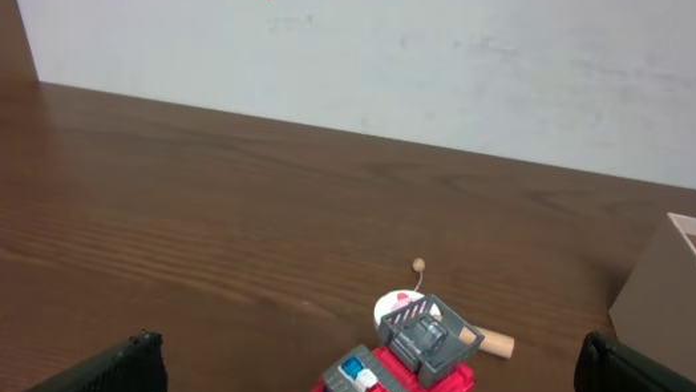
The estimated depth of the spot at pixel (319, 274) from the camera is 14 inches.
The estimated depth of the spot at pixel (258, 43) from the camera is 23 inches.
The estimated depth of the spot at pixel (3, 243) from the camera is 14 inches.
The estimated depth of the spot at pixel (105, 294) from the camera is 13 inches.
The estimated depth of the spot at pixel (550, 118) from the camera is 22 inches.
The estimated depth of the spot at pixel (562, 271) from the camera is 16 inches.
From the lens, the spot at pixel (522, 41) is about 21 inches away.
